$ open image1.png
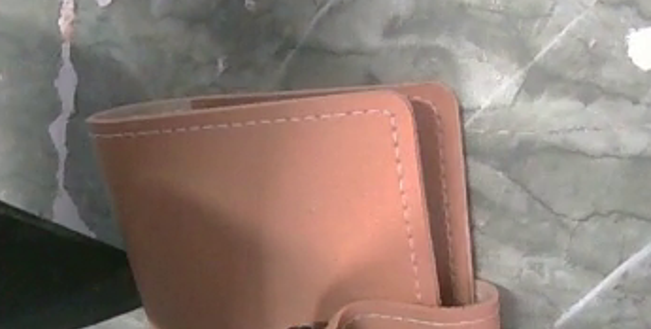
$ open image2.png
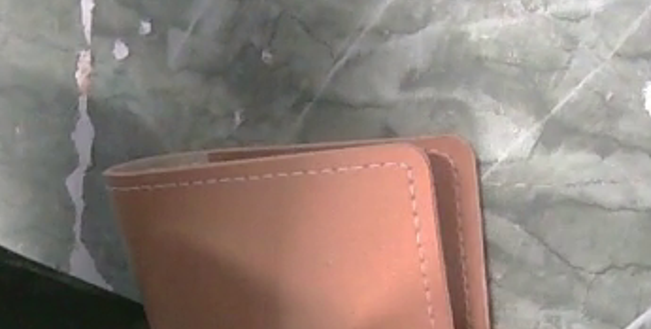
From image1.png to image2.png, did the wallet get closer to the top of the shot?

no

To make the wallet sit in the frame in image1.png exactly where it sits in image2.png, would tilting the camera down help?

no

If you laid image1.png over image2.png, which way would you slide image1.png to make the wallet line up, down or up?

down

